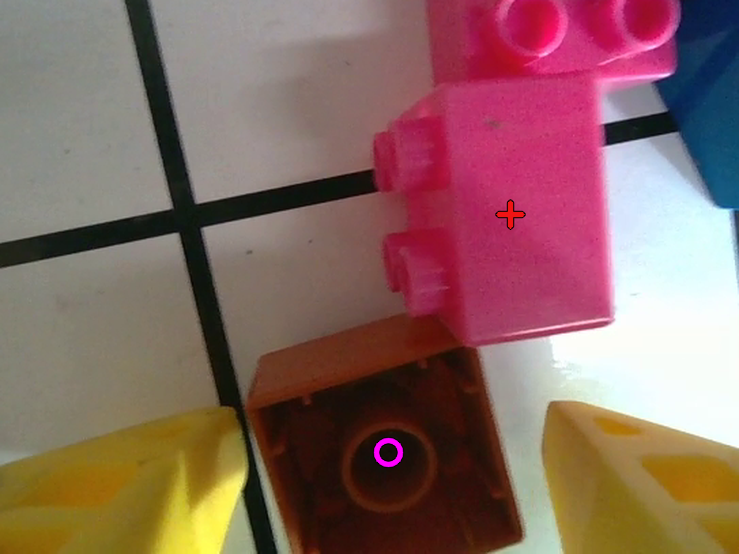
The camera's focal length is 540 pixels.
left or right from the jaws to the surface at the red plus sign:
Right.
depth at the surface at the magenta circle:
9 cm.
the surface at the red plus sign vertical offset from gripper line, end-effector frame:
Up 5 cm.
